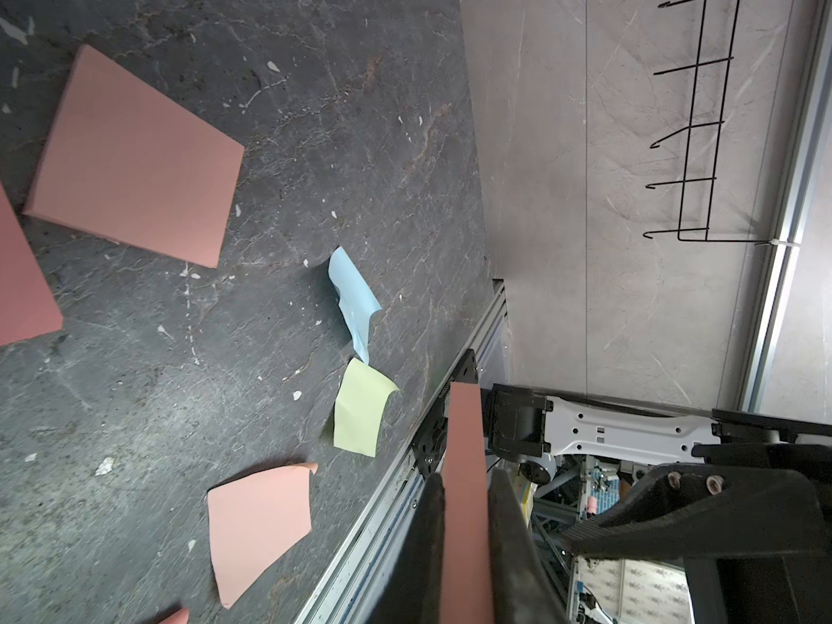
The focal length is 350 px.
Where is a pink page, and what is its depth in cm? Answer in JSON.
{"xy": [137, 175], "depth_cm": 17.5}
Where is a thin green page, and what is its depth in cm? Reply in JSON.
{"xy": [366, 388], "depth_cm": 34.7}
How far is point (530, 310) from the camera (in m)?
0.779
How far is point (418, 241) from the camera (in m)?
0.435
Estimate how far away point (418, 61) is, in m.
0.422
